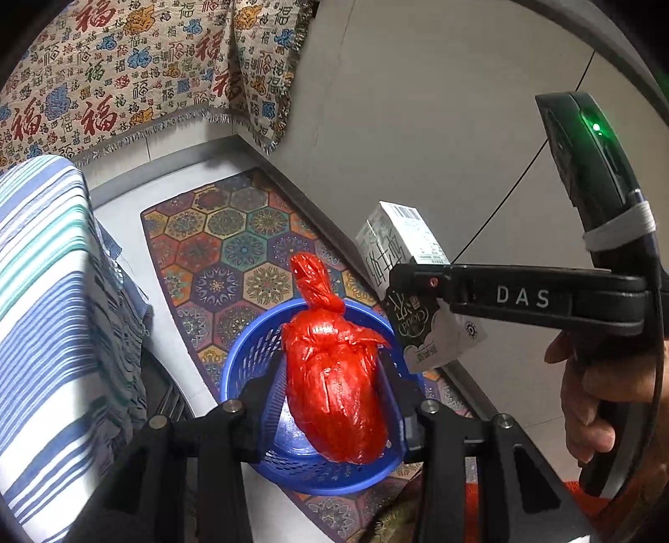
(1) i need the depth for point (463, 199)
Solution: Maybe 13.8 in.
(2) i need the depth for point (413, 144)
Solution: Maybe 14.5 in.
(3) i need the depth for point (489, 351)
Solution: Maybe 17.1 in.
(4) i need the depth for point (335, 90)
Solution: Maybe 16.4 in.
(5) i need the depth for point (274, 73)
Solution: Maybe 17.7 in.
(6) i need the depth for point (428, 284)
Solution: Maybe 5.0 in.
